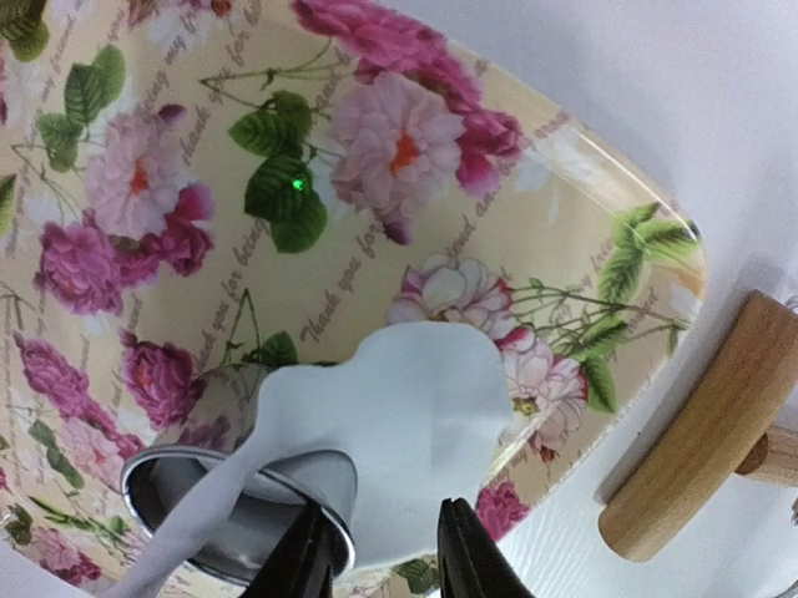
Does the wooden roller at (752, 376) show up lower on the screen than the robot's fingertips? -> no
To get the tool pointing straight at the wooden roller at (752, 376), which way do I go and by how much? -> 0.108 m to the right; 0.023 m up
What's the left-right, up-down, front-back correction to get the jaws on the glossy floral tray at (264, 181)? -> 0.031 m to the left; 0.070 m up; 0.035 m forward
